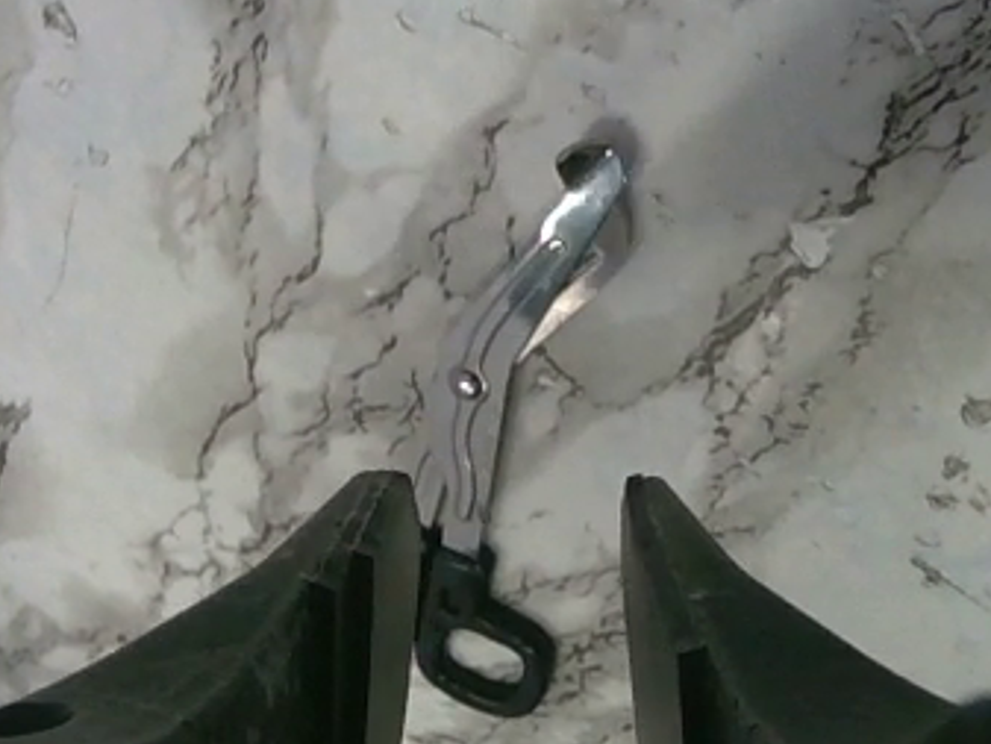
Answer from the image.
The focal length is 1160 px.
> At what distance from the camera does the scissors appear, in m? Use a full sentence.
In this image, the depth of the scissors is roughly 0.185 meters.
> Left/right offset of the scissors with respect to the end effector, in m? Use a full sentence.
Laterally, the scissors lies away from the gripper tips by 0.010 meters right.
